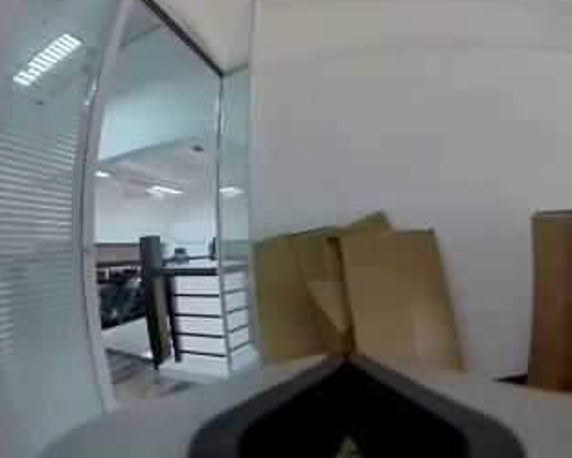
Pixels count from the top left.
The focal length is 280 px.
> Order the spot at pixel <298, 210> and the spot at pixel <120, 186> by distance to the camera: which is closest? Reply in plain English.
The spot at pixel <298, 210> is nearer.
> How distant is the spot at pixel <217, 359> from the spot at pixel <530, 173>? Reply in plain English.
My estimate is 8.7 ft.
> Calculate the distance from the spot at pixel <298, 210> to the spot at pixel <442, 352>. Reply in plain English.
About 3.7 ft, straight-line.
> how far away is the spot at pixel <217, 359> from the camera in this shot
Reply in plain English.
The depth is 7.2 ft.
> depth of the spot at pixel <541, 171>
Reply in plain English.
Around 4.0 ft.
> Is the spot at pixel <343, 118> in front of the spot at pixel <442, 352>, as seen from the camera? True or false?
false
> From where this photo was taken, how far away is the spot at pixel <530, 173>? Reply in plain English.
Somewhere near 4.1 ft.
